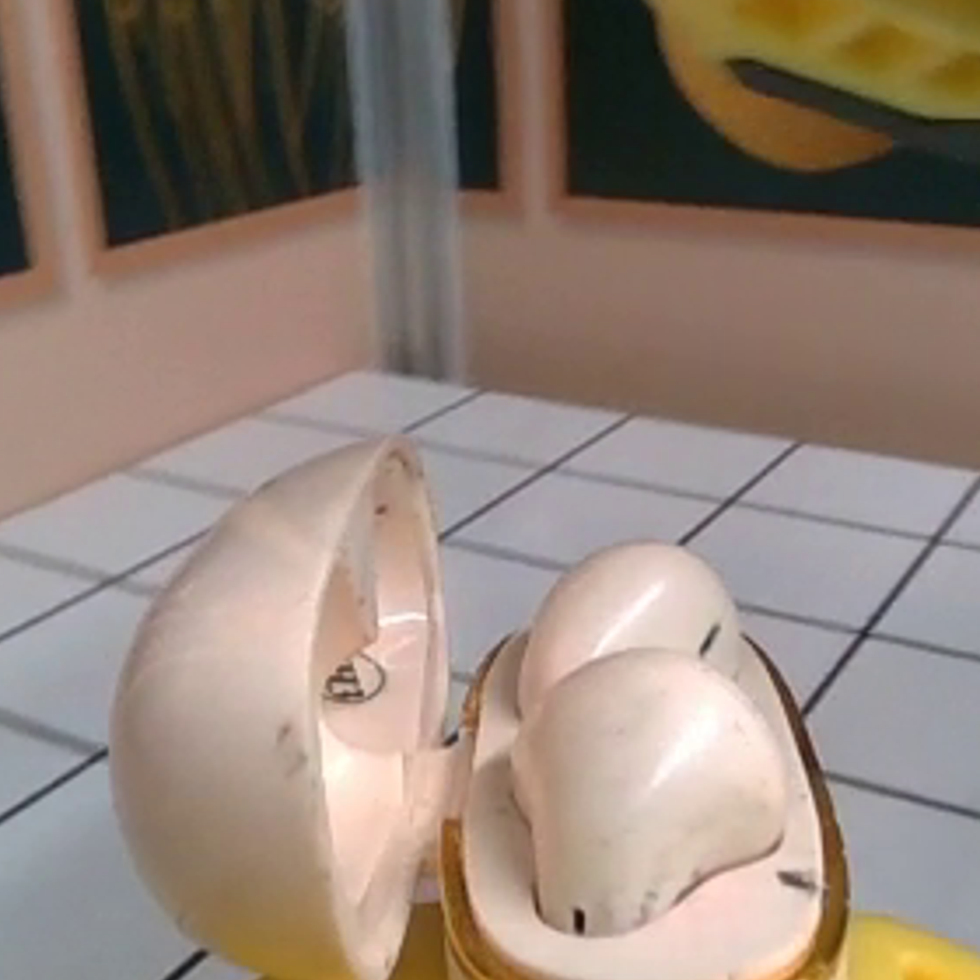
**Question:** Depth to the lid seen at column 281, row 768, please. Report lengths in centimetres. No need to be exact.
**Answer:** 6

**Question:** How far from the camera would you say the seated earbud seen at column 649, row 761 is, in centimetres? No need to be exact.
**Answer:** 7

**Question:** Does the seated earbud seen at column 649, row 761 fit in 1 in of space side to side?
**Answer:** Yes

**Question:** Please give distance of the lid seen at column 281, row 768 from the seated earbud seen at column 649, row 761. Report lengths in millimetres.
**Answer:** 18

